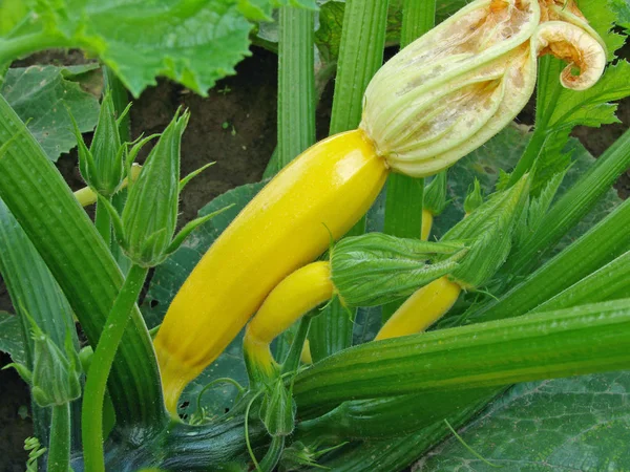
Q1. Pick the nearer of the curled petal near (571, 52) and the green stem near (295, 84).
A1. The curled petal is closer to the camera.

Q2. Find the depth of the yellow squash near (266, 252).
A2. The depth is 0.703 meters.

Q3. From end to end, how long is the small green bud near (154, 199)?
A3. I'd guess 0.070 meters.

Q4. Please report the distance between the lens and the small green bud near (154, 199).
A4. Depth: 0.572 meters.

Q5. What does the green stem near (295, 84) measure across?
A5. Approximately 0.023 meters.

